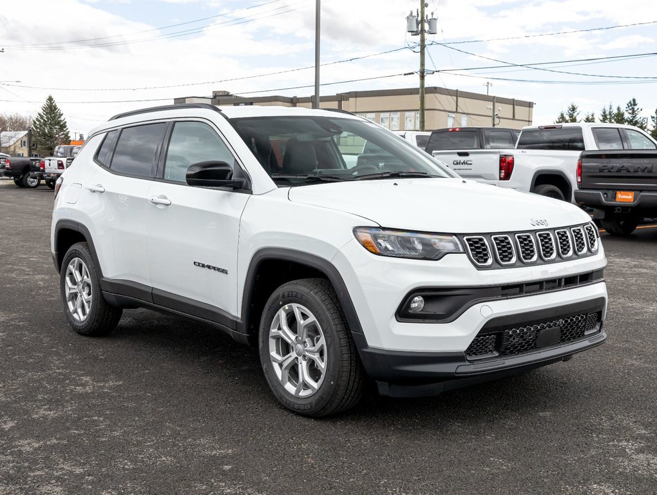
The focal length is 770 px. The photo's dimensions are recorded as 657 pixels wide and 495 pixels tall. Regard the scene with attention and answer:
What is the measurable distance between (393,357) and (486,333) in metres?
0.48

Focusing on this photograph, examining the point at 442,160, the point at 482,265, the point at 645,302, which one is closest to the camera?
the point at 482,265

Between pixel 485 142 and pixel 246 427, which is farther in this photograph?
pixel 485 142

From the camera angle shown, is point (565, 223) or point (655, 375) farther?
point (655, 375)

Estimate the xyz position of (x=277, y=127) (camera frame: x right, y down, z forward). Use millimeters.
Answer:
(-341, -795, 5102)

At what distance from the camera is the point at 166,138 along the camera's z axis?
557cm

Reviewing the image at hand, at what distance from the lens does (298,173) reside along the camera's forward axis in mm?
4816

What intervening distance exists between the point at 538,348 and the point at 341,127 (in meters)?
2.21

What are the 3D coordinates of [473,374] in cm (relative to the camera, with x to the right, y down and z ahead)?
(72, 63, 383)

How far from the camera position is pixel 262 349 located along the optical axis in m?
4.53

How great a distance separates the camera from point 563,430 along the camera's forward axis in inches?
162

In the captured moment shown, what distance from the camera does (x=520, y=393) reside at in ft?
15.6

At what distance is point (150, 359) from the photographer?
5.62 m

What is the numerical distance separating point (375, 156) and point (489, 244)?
1577 millimetres

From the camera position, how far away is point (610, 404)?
4.55 meters

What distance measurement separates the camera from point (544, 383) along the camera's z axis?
495 cm

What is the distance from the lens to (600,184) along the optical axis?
13.0 meters

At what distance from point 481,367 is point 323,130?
218 centimetres

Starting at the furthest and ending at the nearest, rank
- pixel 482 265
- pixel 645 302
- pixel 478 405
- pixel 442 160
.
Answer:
pixel 442 160 → pixel 645 302 → pixel 478 405 → pixel 482 265

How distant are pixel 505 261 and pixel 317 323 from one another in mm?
1050

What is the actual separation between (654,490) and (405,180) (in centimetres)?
236

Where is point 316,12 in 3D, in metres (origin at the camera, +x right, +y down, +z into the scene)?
(-0.45, -8.87, 28.94)
